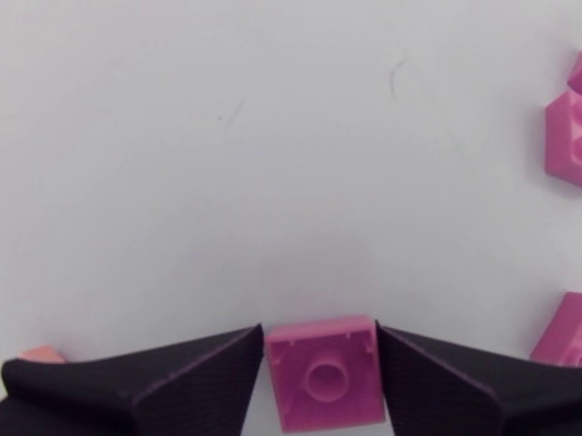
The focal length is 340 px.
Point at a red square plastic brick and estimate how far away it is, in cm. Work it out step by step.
Location: (324, 393)
Edge pixels: (271, 381), (379, 368)
Size in pixels = √((379 − 271)² + (381 − 368)²) = 109 px
Real size ≈ 3.2 cm
Depth = focal length × real size ÷ size in pixels = 340 × 3.2 ÷ 109 = 10.0 cm
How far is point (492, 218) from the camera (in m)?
0.112
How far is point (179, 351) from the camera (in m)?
0.070
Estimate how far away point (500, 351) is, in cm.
10.9
